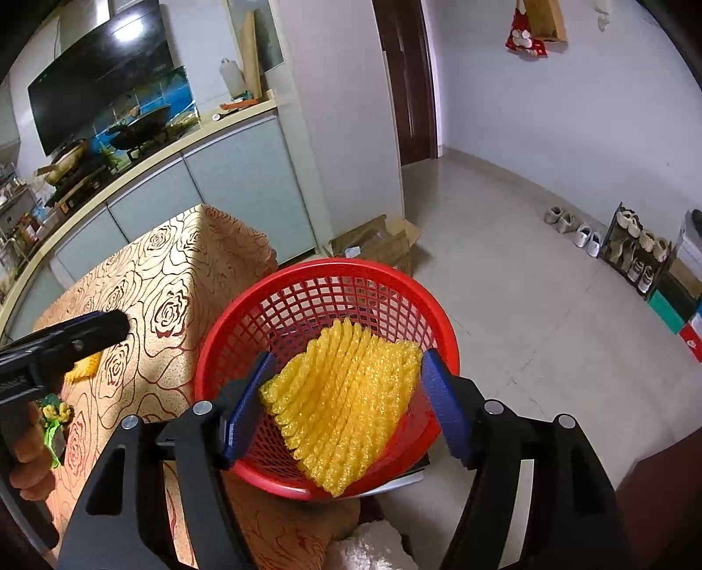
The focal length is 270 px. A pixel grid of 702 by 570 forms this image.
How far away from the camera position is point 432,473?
2.008 ft

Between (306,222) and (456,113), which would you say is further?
(456,113)

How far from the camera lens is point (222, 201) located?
3.087 feet

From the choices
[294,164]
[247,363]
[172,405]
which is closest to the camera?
[172,405]

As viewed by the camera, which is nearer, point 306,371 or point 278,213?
point 306,371

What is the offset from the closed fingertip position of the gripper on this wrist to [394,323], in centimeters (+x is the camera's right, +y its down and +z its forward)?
(4.5, -0.1, 13.8)

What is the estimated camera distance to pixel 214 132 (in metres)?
0.768

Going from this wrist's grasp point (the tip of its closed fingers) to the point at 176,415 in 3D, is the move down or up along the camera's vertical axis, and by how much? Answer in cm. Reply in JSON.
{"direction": "down", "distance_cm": 6.4}

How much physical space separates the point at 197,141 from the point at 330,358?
3.292 feet

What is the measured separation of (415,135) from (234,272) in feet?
6.460

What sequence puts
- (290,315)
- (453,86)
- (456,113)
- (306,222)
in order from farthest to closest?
(456,113) → (453,86) → (306,222) → (290,315)

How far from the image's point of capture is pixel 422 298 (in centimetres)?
20.8

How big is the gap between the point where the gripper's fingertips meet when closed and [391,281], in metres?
0.119

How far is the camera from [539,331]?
0.838 m

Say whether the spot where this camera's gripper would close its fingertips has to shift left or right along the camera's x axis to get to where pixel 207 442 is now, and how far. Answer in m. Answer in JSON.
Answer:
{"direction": "left", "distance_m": 0.040}

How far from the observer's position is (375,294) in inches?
10.21

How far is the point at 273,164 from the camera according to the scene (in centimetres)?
95.7

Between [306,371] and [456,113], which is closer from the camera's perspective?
[306,371]

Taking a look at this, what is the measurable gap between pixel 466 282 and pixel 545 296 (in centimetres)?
37.2

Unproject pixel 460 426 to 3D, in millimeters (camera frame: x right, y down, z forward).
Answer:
(34, 41, 68)

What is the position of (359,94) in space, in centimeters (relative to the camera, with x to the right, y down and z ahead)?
(3.2, -60.0, 67.9)

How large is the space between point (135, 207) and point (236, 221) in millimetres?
639

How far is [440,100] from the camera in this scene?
1684 millimetres

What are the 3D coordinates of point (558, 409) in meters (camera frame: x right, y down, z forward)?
(0.696, 0.403, 0.625)

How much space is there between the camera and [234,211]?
990mm

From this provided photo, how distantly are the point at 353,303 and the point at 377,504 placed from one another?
620mm

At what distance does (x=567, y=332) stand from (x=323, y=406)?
112.3cm
